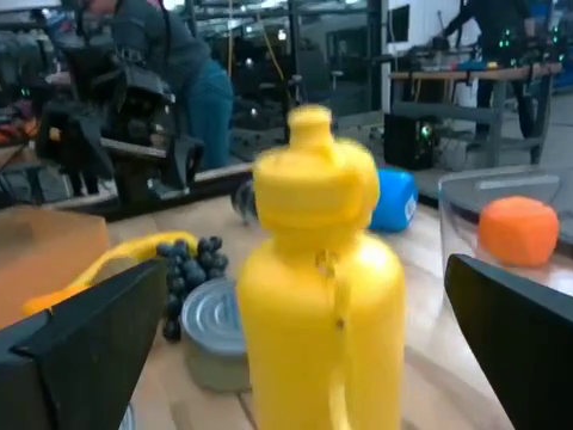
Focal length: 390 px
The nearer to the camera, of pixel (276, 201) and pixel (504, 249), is pixel (276, 201).
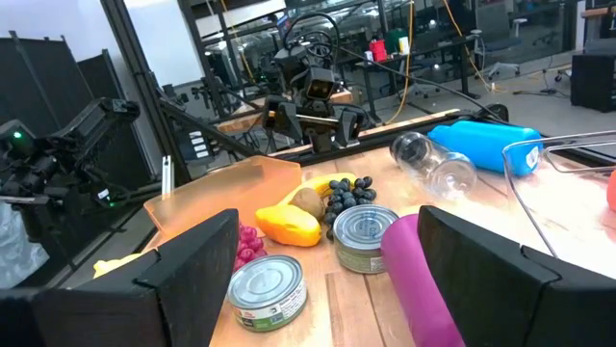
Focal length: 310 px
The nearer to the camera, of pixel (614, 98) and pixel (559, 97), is pixel (614, 98).
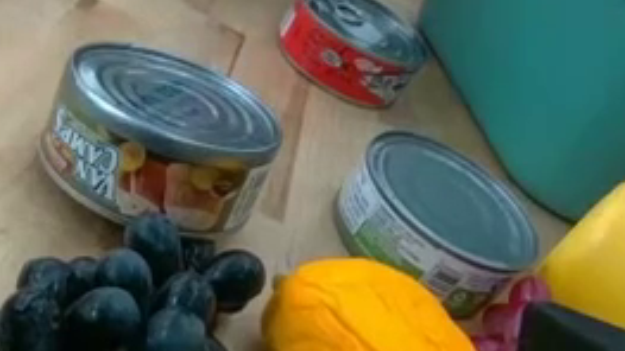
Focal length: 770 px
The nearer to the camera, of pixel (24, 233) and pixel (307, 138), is pixel (24, 233).
